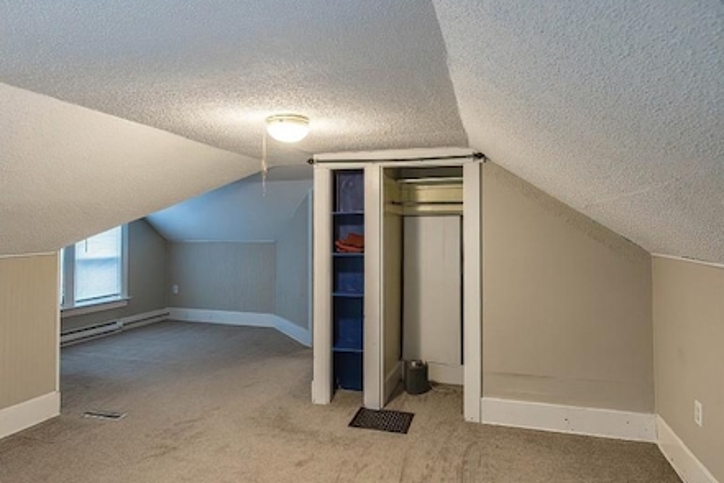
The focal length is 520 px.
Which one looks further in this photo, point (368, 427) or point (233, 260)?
point (233, 260)

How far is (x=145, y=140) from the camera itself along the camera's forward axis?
2.54 m

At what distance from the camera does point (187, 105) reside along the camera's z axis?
83.4 inches

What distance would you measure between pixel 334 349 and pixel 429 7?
2.86 m

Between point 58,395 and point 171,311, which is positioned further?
point 171,311

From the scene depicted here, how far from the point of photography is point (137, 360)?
4.86 metres

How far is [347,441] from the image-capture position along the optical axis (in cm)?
300

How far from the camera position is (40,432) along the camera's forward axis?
9.68 ft

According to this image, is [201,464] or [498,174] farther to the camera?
[498,174]

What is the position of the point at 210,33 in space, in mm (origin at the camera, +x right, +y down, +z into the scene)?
(-416, -563, 1427)

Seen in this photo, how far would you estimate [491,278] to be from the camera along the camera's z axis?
3.45 meters

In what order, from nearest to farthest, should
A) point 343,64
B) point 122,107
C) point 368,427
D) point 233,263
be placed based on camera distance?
point 343,64 < point 122,107 < point 368,427 < point 233,263

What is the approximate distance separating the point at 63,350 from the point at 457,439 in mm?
4309

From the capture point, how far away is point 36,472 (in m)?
2.43

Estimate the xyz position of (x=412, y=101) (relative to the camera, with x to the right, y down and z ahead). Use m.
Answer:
(0.20, -0.57, 2.21)

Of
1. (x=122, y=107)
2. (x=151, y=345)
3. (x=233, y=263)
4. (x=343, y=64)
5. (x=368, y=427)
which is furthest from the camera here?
(x=233, y=263)

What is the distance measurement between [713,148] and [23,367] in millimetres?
3594

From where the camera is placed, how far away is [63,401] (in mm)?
3543

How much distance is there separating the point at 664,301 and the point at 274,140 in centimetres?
234

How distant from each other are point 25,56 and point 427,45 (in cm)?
119

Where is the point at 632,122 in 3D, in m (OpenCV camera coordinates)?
(0.60, -0.26, 1.26)

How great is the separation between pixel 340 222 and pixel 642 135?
284 centimetres

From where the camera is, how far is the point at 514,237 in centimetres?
342
